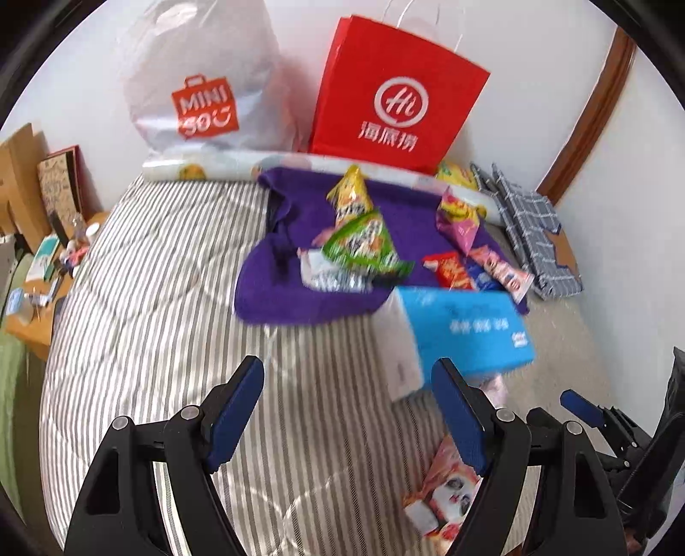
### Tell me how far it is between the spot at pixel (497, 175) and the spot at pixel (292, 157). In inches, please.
approximately 15.9 inches

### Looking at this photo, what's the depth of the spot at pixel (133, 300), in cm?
approximately 19.5 centimeters

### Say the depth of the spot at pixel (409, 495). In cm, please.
approximately 16.4 centimeters

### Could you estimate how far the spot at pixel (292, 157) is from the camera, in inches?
approximately 12.8 inches

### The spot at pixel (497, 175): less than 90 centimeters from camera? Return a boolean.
true

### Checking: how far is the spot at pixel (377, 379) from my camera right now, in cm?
approximately 22.5 centimeters

